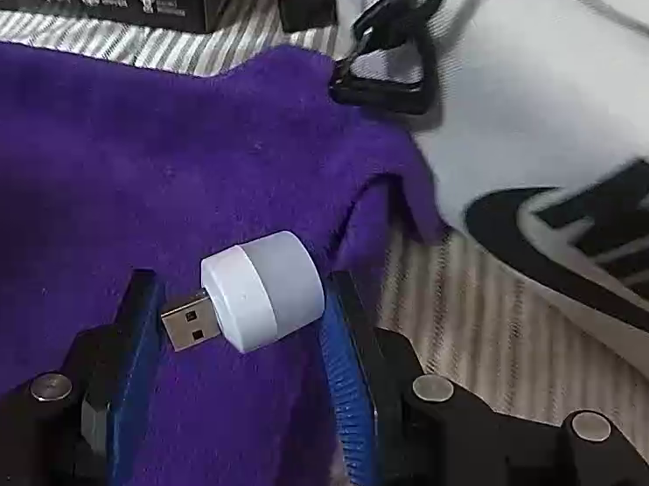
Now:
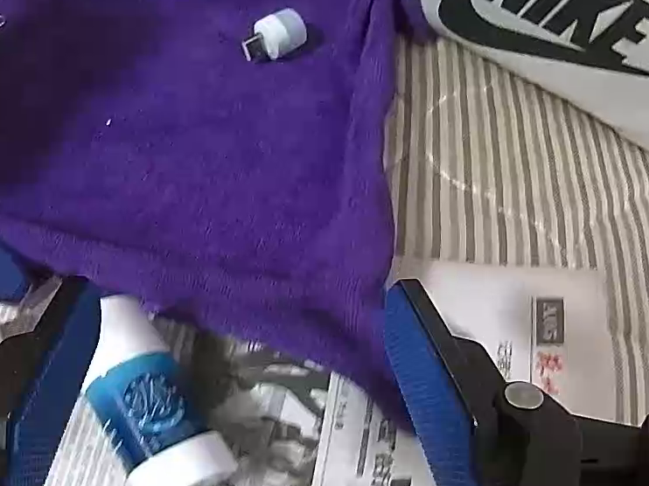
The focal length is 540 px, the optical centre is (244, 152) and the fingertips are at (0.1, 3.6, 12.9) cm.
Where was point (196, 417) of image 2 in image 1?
out of view
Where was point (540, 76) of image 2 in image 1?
[596, 325]
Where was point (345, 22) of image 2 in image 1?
[310, 211]
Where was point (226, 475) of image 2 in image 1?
out of view
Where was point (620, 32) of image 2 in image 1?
out of view
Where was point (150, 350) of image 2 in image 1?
out of view
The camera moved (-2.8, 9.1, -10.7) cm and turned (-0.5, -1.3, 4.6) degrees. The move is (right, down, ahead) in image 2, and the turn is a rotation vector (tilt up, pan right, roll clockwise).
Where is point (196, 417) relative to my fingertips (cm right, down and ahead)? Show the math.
In image 1: out of view, so can't triangulate
Estimated depth ≈ 16.2 cm
Right of the camera ≈ -1.6 cm
Down from the camera ≈ 8.8 cm
From the fingertips = (right, down, depth) - fingertips = (-1.6, 8.8, 16.2) - (0.1, 3.6, 12.9) = (-1.7, 5.2, 3.3) cm
Between the fingers? no
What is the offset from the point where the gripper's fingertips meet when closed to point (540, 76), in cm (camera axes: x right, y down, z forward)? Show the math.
In image 1: (596, 325)
Lens distortion: too large to triangulate
Estimated depth ≈ 25.7 cm
Right of the camera ≈ 15.9 cm
Down from the camera ≈ -4.1 cm
From the fingertips = (right, down, depth) - fingertips = (15.9, -4.1, 25.7) - (0.1, 3.6, 12.9) = (15.8, -7.7, 12.8) cm
Between the fingers? no
